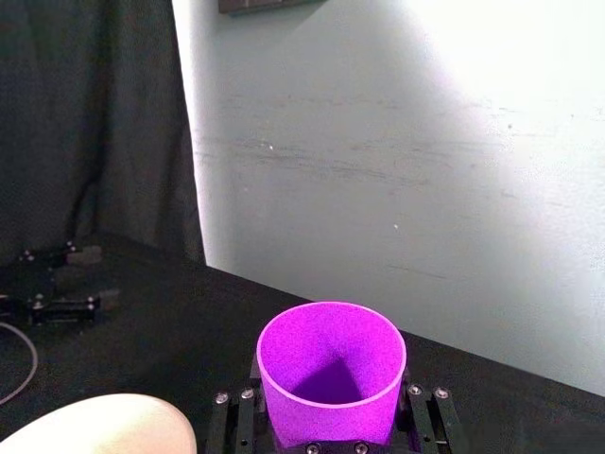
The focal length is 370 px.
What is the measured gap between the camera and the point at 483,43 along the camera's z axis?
0.600 m

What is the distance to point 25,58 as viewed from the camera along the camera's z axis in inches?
28.57

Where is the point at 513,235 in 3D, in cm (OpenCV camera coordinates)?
(37.4, 1.5, 65.2)

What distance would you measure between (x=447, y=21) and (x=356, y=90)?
0.636 ft

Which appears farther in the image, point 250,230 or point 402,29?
point 250,230

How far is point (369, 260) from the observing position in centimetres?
82.5

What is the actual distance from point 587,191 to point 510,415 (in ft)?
1.336

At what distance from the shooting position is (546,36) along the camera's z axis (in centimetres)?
55.3

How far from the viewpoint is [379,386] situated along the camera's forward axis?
15.3 centimetres

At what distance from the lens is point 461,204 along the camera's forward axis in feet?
2.249

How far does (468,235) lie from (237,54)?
64.9 cm

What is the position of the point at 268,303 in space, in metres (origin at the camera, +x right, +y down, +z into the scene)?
(-0.049, 0.112, 0.553)

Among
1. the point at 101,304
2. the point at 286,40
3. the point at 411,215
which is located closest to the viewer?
the point at 101,304

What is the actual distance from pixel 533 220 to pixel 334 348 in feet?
1.988

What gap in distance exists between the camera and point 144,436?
10.80 inches

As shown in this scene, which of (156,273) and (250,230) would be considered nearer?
(156,273)

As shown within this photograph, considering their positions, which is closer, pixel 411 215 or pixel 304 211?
pixel 411 215

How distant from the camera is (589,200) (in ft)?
1.895

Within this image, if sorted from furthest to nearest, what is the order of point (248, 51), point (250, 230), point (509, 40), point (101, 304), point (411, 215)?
point (250, 230) → point (248, 51) → point (411, 215) → point (509, 40) → point (101, 304)

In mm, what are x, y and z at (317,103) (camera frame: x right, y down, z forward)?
(33, -264, 790)

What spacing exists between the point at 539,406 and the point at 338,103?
61.0cm

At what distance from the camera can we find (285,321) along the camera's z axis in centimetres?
15.3

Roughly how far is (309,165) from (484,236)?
38.8cm
